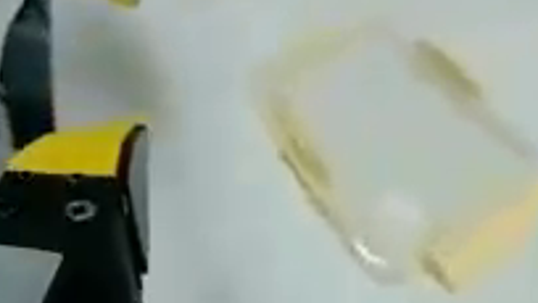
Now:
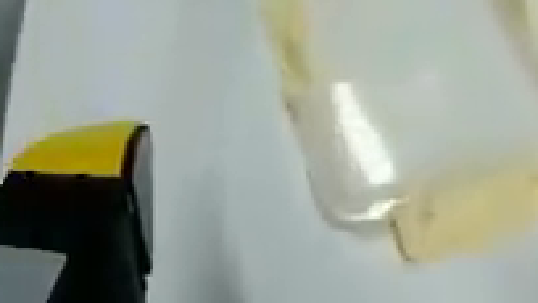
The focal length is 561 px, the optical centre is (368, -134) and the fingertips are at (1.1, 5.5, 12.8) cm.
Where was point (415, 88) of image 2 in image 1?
[407, 169]
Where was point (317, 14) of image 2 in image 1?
[315, 136]
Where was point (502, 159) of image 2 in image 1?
[489, 202]
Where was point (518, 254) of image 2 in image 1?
[517, 280]
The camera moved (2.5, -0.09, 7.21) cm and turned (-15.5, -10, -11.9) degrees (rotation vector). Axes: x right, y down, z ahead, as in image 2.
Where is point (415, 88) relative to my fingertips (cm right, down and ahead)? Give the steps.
Match in image 1: (407, 169)
Lens distortion: too large to triangulate
Depth ≈ 22.2 cm
Right of the camera ≈ 2.0 cm
Down from the camera ≈ 9.4 cm
From the fingertips = (right, down, depth) − fingertips = (2.0, 9.4, 22.2) − (1.1, 5.5, 12.8) = (0.9, 3.9, 9.4) cm
Is that point where the fingertips would close? no
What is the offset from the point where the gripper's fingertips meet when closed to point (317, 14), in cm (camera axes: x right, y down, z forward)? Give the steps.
Match in image 1: (315, 136)
Lens distortion: too large to triangulate
Depth ≈ 25.5 cm
Right of the camera ≈ -2.4 cm
Down from the camera ≈ 7.0 cm
From the fingertips = (right, down, depth) − fingertips = (-2.4, 7.0, 25.5) − (1.1, 5.5, 12.8) = (-3.5, 1.5, 12.7) cm
Is that point where the fingertips would close? no
